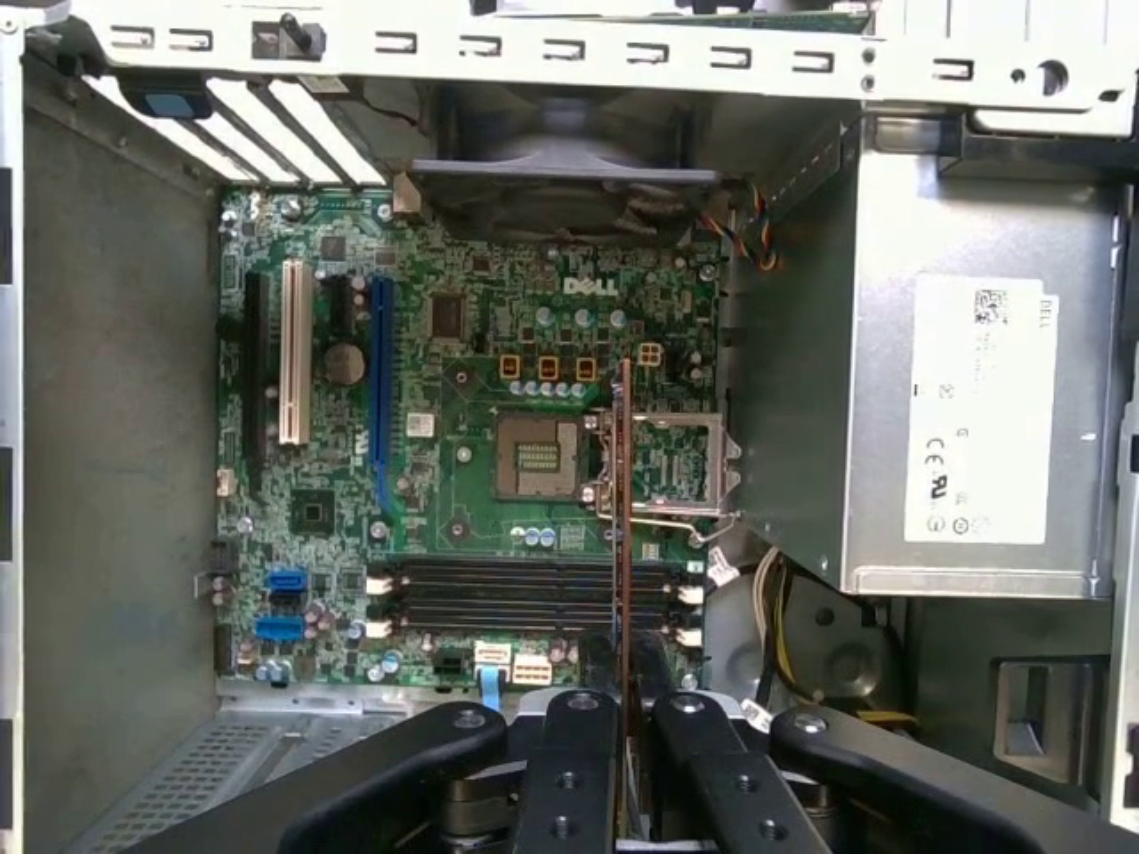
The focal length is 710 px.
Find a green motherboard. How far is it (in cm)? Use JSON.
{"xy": [463, 445], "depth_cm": 34.8}
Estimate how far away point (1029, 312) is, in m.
0.20
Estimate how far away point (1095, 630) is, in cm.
21.5
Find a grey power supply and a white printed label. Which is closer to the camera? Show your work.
Grey power supply: pixel (819, 390), depth ~ 22.9 cm
White printed label: pixel (977, 411), depth ~ 20.6 cm
Compare the depths: 20.6 < 22.9
Answer: white printed label
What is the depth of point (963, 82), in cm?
18.6
